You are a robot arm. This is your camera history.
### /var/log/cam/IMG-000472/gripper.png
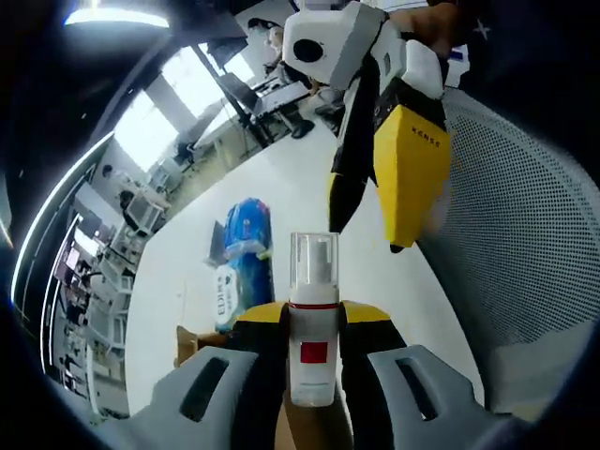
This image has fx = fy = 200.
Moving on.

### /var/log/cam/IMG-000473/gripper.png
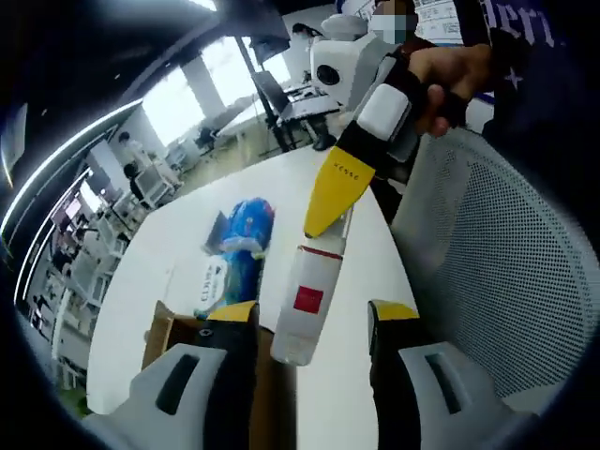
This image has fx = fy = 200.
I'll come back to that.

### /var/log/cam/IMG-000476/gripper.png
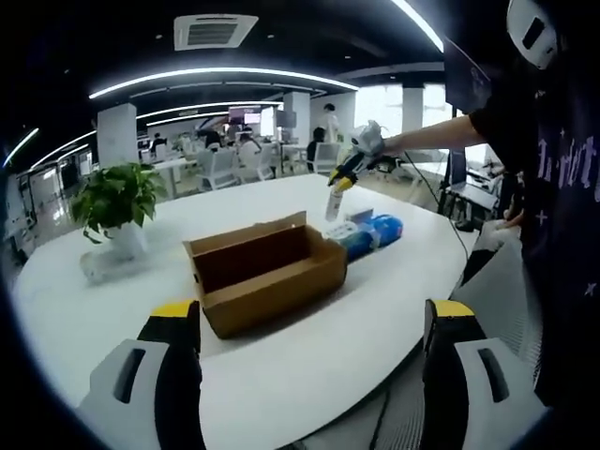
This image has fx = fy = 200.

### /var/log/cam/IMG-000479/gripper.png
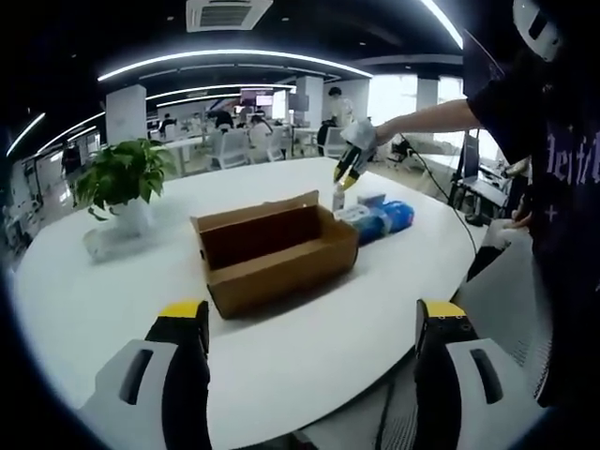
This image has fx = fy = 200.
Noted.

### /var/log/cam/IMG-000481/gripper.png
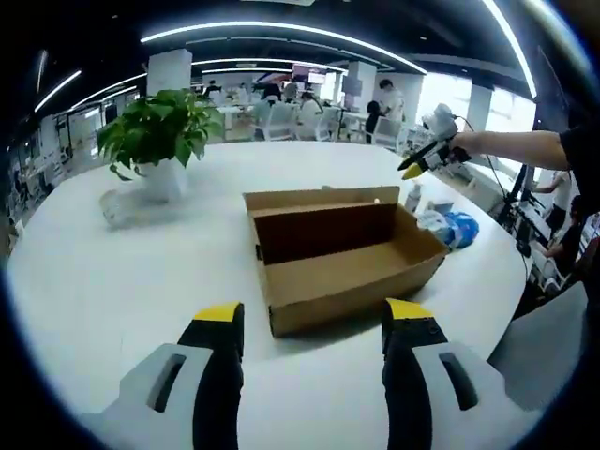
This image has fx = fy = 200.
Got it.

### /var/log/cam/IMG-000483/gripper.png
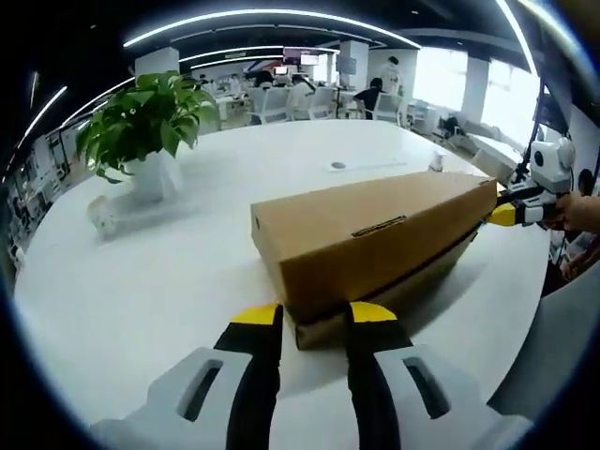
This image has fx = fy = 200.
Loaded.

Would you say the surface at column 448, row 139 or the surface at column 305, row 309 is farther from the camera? The surface at column 448, row 139
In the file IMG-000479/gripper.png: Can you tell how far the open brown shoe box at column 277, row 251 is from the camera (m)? ~0.456 metres
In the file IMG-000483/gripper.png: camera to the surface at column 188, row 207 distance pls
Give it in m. ~0.371 metres
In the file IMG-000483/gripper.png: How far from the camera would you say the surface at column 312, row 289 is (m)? ~0.099 metres
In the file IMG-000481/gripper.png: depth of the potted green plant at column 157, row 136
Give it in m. ~0.320 metres
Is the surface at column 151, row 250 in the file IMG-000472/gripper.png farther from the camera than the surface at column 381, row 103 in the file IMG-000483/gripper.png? Nope
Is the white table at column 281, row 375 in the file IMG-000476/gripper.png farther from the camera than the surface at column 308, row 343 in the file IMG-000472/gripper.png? Yep
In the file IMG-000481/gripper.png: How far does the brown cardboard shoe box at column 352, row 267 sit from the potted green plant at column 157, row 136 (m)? ~0.493 metres
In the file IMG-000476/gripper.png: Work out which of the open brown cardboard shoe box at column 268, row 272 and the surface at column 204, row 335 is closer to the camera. The surface at column 204, row 335
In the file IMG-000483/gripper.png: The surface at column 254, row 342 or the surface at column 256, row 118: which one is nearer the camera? The surface at column 254, row 342
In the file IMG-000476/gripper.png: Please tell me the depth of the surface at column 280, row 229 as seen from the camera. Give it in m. ~0.628 metres
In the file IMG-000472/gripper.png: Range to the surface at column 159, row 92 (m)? ~3.161 metres
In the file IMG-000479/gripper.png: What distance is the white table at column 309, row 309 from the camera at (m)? ~0.322 metres
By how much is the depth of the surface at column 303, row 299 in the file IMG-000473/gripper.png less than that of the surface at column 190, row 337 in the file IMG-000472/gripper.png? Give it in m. 0.149 metres
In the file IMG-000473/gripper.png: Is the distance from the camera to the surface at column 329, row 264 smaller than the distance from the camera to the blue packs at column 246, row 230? Yep
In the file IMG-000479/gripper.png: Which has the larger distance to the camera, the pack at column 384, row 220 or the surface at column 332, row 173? The surface at column 332, row 173
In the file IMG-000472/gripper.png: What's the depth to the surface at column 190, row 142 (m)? ~3.814 metres
